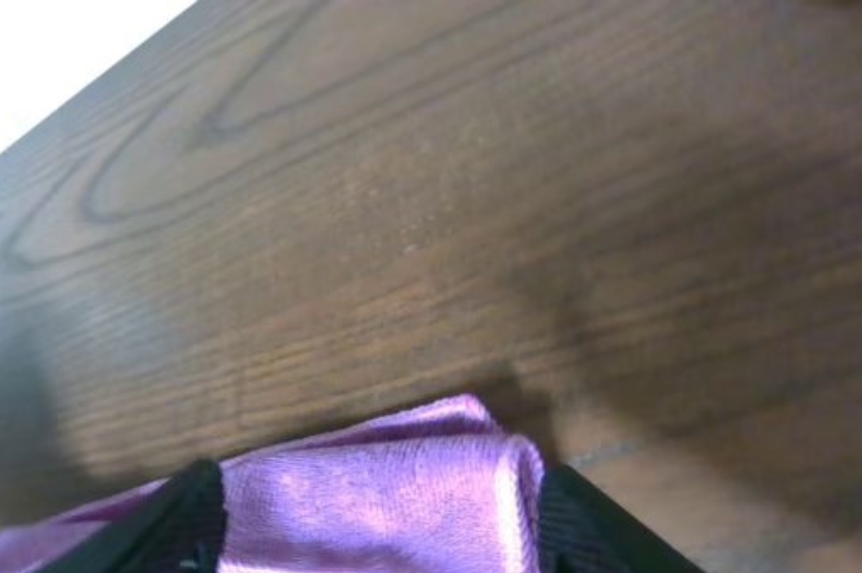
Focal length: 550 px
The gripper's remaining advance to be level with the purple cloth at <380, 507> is 5.1 cm.
